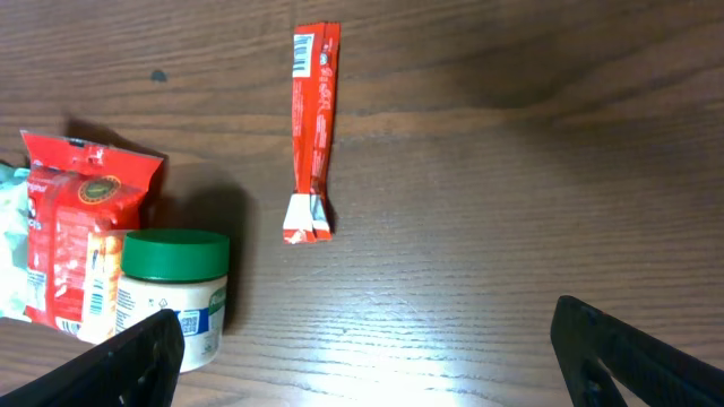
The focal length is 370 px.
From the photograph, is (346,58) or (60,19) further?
(60,19)

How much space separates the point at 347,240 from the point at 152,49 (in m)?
0.22

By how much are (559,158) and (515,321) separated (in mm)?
104

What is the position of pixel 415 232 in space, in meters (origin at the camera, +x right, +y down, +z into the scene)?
(0.038, 0.020, 0.243)

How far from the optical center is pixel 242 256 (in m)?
0.28

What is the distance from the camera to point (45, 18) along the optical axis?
1.060ft

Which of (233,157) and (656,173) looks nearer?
(656,173)

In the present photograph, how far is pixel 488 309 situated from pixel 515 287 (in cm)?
2.2

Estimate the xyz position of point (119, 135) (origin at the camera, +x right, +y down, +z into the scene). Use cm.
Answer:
(-19.9, -5.5, 30.3)

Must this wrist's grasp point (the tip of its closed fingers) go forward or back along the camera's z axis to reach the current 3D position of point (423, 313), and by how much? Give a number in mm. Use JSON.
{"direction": "forward", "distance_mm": 147}

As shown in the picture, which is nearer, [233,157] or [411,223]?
[411,223]

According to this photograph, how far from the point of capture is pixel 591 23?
218 mm

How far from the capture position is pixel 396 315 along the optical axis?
0.25 metres

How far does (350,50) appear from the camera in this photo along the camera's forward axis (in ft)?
0.83

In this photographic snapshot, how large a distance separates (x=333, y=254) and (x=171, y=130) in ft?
0.54

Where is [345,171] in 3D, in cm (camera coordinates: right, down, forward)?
(-0.9, -2.1, 25.5)

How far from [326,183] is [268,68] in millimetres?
97

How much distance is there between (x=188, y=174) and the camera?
28.6 cm

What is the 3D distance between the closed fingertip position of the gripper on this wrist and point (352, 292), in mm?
161

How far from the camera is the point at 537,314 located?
0.23 m

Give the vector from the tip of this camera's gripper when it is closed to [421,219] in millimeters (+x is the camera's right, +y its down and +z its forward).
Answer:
(42, -23, 148)

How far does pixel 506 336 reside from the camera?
0.23 metres

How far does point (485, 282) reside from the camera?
23.3 centimetres

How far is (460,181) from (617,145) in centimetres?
9.2

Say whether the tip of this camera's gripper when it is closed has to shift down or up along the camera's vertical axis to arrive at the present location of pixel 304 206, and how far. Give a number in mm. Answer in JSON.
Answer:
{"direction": "up", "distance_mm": 32}
